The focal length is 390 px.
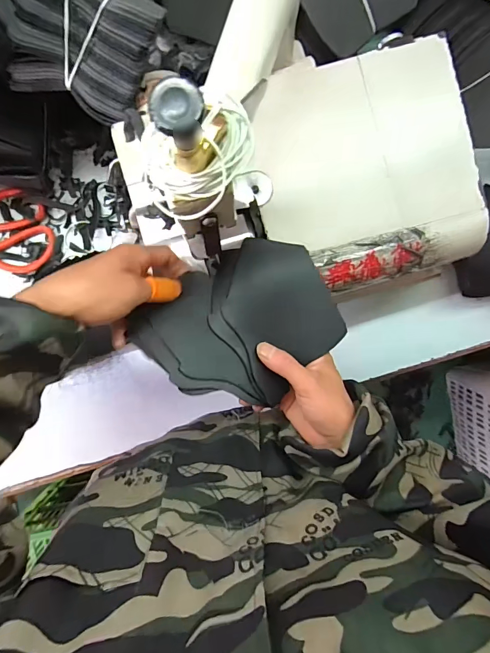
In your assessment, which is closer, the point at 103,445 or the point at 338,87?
the point at 338,87

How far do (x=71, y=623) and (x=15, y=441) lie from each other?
0.13 m

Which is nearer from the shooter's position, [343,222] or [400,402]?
[343,222]

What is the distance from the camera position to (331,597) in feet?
0.69

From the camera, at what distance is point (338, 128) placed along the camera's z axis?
381mm

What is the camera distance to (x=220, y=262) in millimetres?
377

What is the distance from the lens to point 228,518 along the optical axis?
30.1cm

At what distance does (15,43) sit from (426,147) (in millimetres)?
393

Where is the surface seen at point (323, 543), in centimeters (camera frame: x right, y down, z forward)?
(5.3, 14.7, 26.0)

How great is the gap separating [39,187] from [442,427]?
1.38 metres

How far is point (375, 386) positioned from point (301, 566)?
1.12 metres

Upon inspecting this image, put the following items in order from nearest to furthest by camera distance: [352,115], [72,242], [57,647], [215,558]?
[57,647], [215,558], [352,115], [72,242]

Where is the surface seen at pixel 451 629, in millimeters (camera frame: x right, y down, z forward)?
(104, 153, 195)

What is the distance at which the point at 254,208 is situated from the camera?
38.0 centimetres

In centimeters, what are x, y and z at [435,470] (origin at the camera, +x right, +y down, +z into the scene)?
(18.5, 14.0, 37.4)

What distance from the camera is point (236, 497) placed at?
0.33 metres

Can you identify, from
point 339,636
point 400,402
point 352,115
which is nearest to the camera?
point 339,636

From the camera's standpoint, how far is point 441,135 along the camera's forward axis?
38.1 cm

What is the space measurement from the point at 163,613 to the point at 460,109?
19.17 inches

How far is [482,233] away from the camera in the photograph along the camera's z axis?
39.2 cm

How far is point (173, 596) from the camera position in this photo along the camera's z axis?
238mm

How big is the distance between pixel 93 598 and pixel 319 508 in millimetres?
162

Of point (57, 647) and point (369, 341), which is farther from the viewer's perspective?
point (369, 341)
